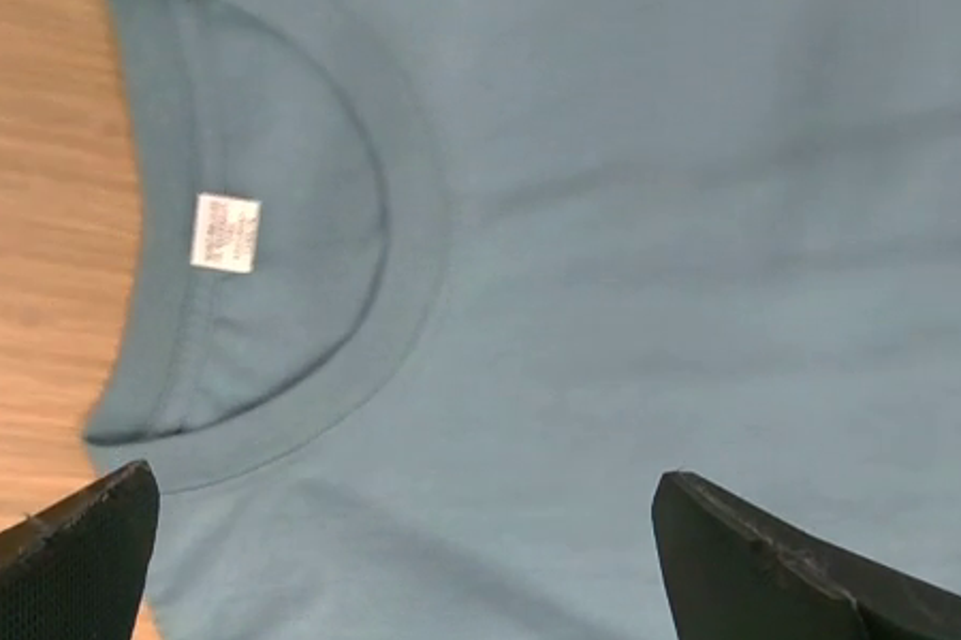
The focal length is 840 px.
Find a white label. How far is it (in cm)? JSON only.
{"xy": [227, 220], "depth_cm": 29.5}
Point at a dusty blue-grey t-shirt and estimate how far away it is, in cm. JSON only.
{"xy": [650, 167], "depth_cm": 33.0}
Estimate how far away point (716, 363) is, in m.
0.352
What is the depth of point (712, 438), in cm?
35.8
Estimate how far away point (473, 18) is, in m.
0.304
